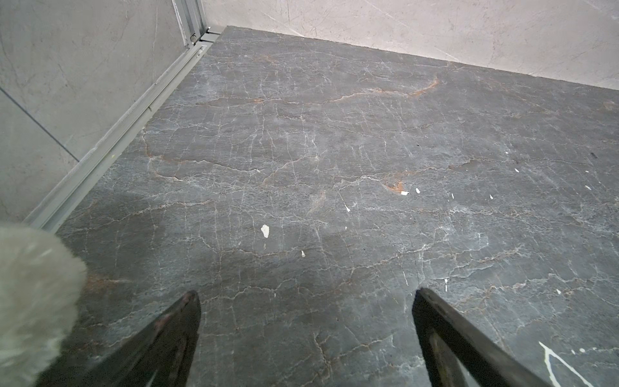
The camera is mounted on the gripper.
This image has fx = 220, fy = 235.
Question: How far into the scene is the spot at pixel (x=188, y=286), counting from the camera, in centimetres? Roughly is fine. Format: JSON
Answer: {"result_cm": 15}

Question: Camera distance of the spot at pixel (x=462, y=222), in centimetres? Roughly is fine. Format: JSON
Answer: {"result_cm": 19}

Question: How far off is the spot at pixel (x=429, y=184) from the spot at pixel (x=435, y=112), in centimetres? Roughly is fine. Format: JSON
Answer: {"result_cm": 12}

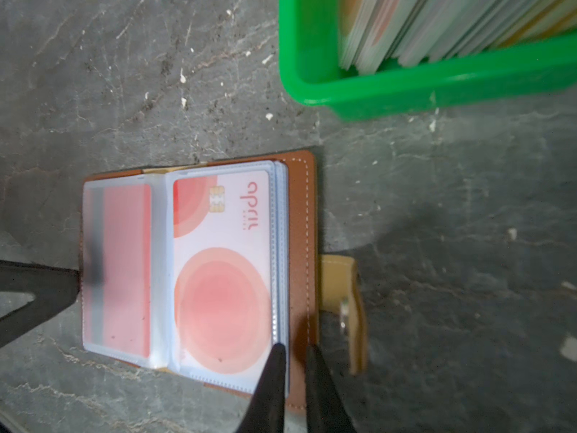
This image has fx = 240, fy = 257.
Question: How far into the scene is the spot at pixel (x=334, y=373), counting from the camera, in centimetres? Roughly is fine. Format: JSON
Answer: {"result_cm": 10}

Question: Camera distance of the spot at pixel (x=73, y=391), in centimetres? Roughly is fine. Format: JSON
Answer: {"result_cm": 17}

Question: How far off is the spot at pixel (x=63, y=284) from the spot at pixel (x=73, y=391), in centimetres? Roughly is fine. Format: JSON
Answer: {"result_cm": 10}

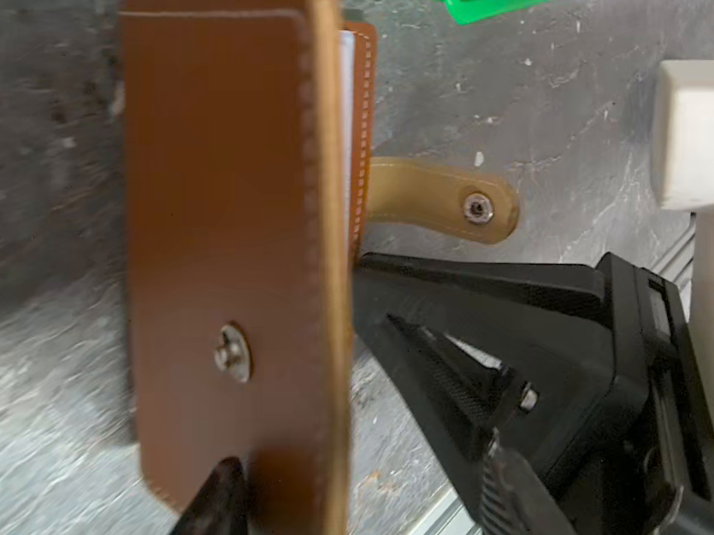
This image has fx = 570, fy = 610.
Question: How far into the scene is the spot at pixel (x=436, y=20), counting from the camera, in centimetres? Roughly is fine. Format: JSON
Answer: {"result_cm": 20}

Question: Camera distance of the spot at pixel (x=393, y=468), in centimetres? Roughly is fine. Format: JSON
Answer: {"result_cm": 26}

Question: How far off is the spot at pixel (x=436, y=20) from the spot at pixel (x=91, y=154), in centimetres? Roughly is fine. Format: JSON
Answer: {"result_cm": 13}

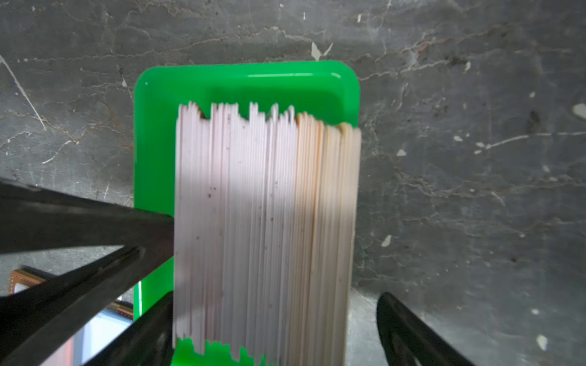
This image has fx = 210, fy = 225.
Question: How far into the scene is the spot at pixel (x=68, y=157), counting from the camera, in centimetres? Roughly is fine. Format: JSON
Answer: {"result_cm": 14}

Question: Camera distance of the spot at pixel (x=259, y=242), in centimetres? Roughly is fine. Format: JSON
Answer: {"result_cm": 7}

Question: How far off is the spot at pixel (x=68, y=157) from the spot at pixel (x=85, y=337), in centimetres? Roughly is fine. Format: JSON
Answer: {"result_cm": 12}

